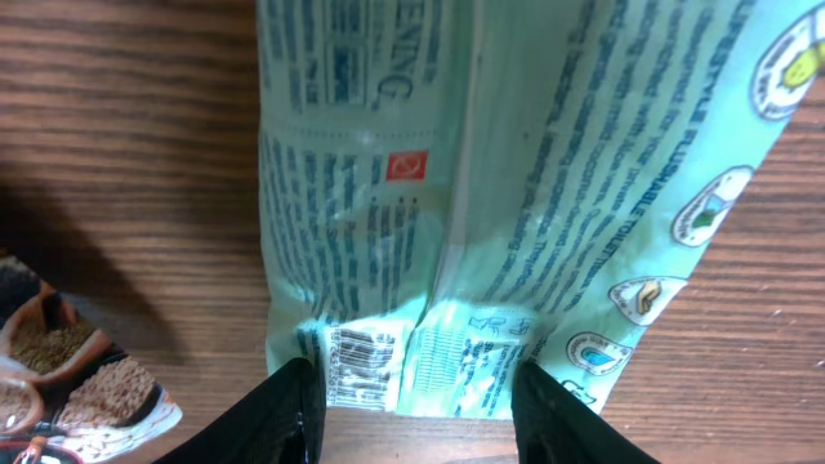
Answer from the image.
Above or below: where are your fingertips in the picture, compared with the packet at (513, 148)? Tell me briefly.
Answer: In the picture, the fingertips are below the packet at (513, 148).
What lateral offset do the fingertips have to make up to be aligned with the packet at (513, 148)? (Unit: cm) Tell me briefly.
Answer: I'd say 1.8 cm to the right.
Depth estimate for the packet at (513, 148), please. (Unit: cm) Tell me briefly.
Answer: Roughly 7.0 cm from the viewpoint.
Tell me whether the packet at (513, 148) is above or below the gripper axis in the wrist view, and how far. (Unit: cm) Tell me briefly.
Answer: Approximately 5.4 cm up.
